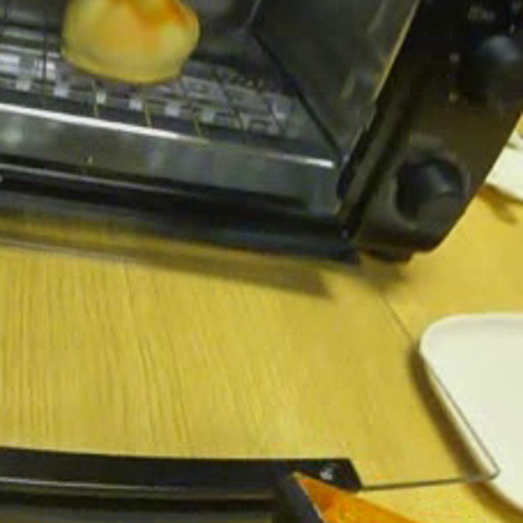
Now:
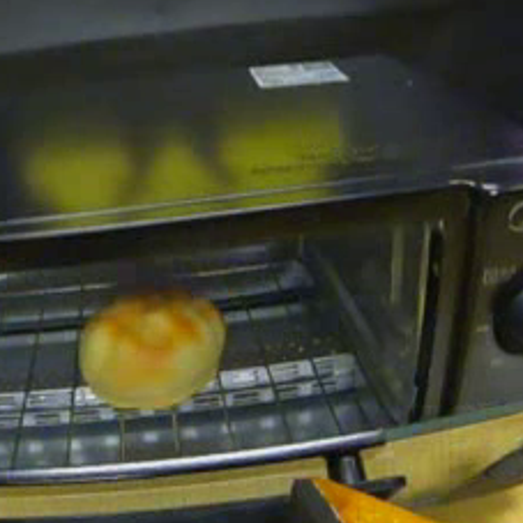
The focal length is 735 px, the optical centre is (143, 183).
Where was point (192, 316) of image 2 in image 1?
[181, 8]
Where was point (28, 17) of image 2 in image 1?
out of view
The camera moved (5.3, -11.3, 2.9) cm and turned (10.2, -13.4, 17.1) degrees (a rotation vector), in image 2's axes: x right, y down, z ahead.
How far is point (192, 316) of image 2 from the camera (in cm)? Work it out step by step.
Same point in image 1: (181, 8)
Lens distortion: too large to triangulate
Depth by eye ≈ 31.3 cm
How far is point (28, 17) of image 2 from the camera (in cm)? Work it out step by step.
Same point in image 1: out of view, so can't triangulate
Depth by eye ≈ 64.8 cm
